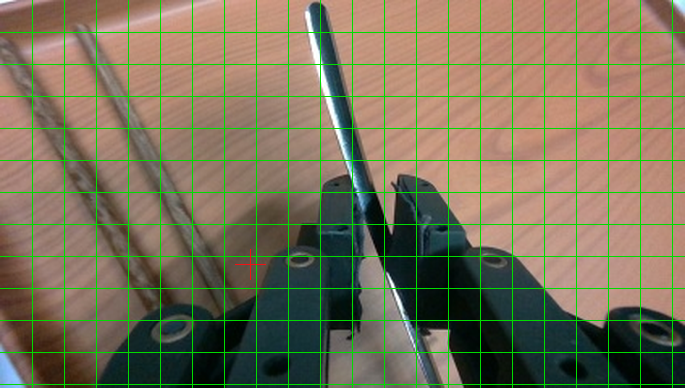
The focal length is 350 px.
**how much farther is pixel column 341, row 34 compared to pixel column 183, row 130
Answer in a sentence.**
With pixel column 183, row 130 set to zero depth, pixel column 341, row 34 sits at 3.4 centimeters.

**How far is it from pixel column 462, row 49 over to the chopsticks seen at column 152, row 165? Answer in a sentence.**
The estimated distance from the chopsticks seen at column 152, row 165 to pixel column 462, row 49 is 15.0 centimeters.

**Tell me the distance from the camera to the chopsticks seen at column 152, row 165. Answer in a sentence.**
The depth of the chopsticks seen at column 152, row 165 is 11.2 centimeters.

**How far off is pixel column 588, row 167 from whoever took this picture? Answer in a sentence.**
From the lens, pixel column 588, row 167 is about 17.6 centimeters away.

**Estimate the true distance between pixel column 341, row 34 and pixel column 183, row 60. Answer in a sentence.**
The estimated distance from pixel column 183, row 60 to pixel column 341, row 34 is 6.7 centimeters.

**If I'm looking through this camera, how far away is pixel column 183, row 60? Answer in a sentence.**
The camera depth at pixel column 183, row 60 is 12.7 centimeters.

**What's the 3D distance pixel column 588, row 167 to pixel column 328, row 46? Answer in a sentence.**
Going straight from pixel column 588, row 167 to pixel column 328, row 46 covers 16.0 centimeters.

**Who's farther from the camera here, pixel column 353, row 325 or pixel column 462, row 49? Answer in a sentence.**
When pixel column 353, row 325 and pixel column 462, row 49 are compared by camera distance, the farther is pixel column 462, row 49.

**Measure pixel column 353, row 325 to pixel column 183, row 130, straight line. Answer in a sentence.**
Measured point to point, pixel column 353, row 325 and pixel column 183, row 130 are 8.6 centimeters apart.

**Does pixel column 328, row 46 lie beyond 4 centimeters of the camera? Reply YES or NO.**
YES

